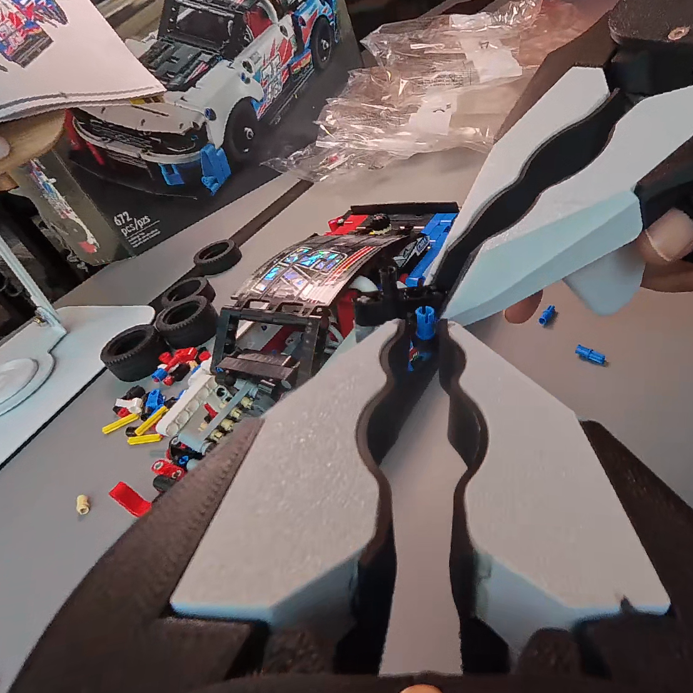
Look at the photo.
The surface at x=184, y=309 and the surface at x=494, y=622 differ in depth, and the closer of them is the surface at x=494, y=622.
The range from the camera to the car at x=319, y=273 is 280 mm.
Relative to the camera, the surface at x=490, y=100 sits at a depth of 509 mm.
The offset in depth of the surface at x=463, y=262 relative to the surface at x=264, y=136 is -493 mm.
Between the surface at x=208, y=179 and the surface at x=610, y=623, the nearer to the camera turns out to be the surface at x=610, y=623.
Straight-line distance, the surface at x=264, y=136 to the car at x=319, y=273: 438 mm.
